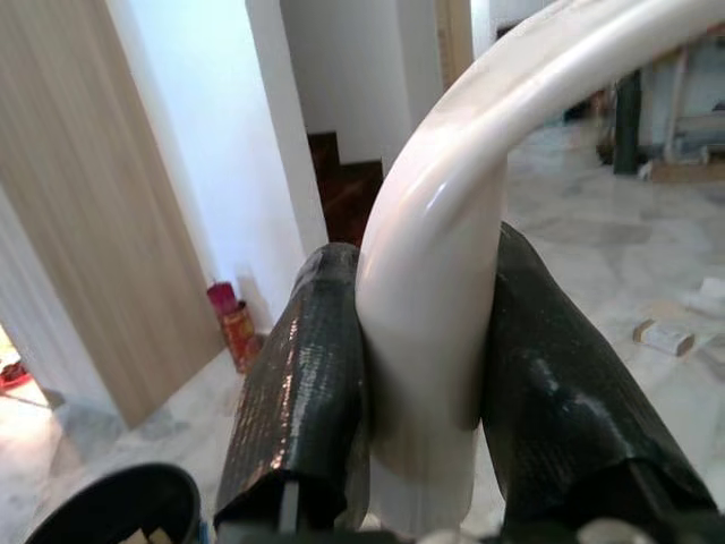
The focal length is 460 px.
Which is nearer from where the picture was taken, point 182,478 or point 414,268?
point 414,268

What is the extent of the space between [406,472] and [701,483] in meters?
0.055

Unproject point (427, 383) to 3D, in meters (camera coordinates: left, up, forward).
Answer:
(-0.009, -0.018, 0.067)

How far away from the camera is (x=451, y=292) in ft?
0.198

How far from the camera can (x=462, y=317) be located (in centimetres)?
6.3

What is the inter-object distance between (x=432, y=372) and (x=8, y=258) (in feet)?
4.473

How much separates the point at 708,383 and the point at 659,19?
1.299m

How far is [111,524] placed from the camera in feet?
2.898

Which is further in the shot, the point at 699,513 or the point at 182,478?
the point at 182,478

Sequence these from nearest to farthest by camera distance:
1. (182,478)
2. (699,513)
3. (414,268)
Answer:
(414,268) → (699,513) → (182,478)

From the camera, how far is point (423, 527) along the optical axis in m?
0.084

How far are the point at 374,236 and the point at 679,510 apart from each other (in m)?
0.073

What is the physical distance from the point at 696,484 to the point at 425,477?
0.048 metres

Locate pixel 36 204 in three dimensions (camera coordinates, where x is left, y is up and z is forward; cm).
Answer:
(74.5, 13.6, 104.1)

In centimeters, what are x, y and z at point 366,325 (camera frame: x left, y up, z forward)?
(0.0, -0.9, 6.6)

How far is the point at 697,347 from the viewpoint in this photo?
1.198 metres

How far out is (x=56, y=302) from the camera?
3.652 feet

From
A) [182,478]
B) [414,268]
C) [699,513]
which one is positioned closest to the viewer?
[414,268]

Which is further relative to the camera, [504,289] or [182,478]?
[182,478]

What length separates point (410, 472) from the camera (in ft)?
0.258

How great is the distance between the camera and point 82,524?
33.83 inches

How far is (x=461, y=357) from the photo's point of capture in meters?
0.066
